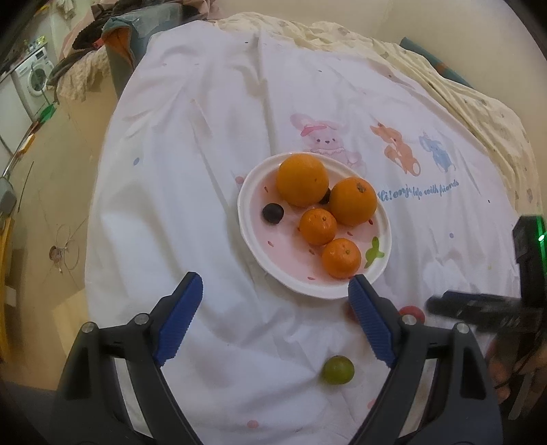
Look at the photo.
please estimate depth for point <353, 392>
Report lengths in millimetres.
~156 millimetres
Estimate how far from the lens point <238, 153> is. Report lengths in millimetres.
~274 millimetres
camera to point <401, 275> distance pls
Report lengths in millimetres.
~239 millimetres
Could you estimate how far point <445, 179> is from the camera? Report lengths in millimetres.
~343 millimetres
